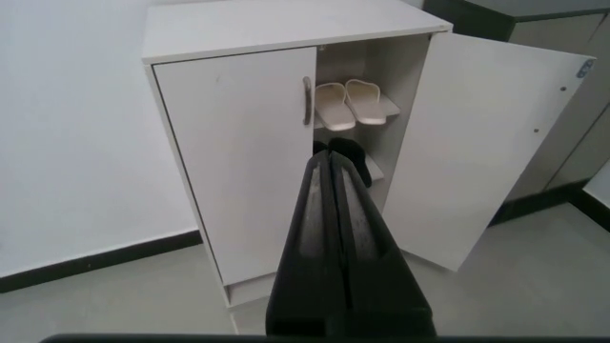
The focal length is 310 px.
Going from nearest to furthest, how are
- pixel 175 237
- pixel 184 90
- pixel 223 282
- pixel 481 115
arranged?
1. pixel 184 90
2. pixel 481 115
3. pixel 223 282
4. pixel 175 237

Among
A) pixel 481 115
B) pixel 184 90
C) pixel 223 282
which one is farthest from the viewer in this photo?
pixel 223 282

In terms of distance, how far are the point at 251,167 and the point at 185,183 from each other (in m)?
0.127

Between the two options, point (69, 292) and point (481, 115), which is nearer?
point (481, 115)

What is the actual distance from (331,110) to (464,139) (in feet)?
0.981

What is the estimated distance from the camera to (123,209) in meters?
0.961

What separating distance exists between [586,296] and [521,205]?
0.376 m

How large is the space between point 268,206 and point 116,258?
708 mm

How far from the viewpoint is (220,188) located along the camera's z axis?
2.054 ft

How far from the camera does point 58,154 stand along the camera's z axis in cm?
78.5

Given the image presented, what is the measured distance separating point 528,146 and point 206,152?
2.057 ft

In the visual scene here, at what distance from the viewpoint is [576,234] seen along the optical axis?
127.7cm

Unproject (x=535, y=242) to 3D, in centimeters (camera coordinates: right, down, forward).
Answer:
(92.4, 27.0, 124.3)

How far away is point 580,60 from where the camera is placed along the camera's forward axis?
0.496m

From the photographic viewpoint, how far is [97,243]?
40.09 inches

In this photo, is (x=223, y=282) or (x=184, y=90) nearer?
(x=184, y=90)

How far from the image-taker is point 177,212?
1.044 m

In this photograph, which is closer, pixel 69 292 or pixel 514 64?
pixel 514 64

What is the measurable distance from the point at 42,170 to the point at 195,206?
0.495 metres

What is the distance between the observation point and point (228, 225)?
70.9cm

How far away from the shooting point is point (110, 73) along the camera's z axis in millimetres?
699

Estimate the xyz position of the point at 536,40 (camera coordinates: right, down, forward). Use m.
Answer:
(0.497, -0.291, 0.666)

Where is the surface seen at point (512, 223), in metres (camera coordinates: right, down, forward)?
(0.868, 0.201, 1.298)
